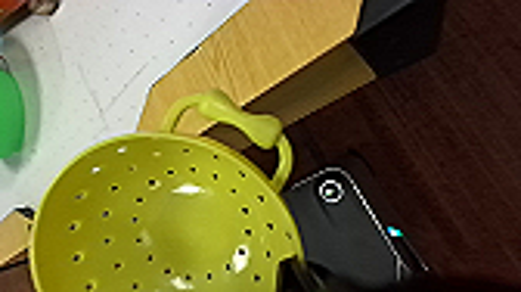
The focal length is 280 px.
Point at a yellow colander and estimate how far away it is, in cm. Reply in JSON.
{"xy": [162, 219], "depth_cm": 17.8}
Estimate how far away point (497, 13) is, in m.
0.714
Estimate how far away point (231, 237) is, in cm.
17.2
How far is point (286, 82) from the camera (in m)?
0.194
